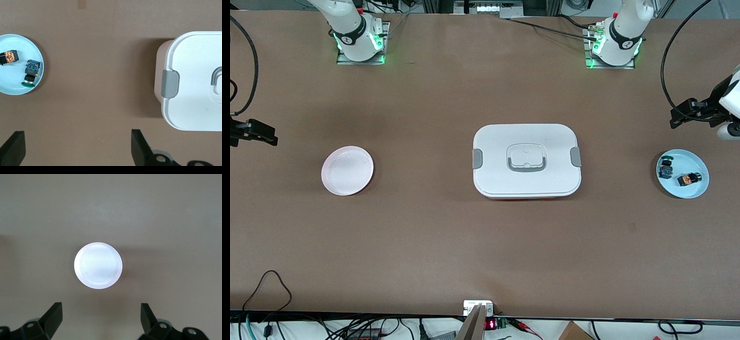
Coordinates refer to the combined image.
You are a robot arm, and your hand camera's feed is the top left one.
the 3d offset from hand to the switch at (31, 72) in hand frame
[mm] A rough figure will do. Just the number. Positive means right and up and forward.

(-163, 12, 362)

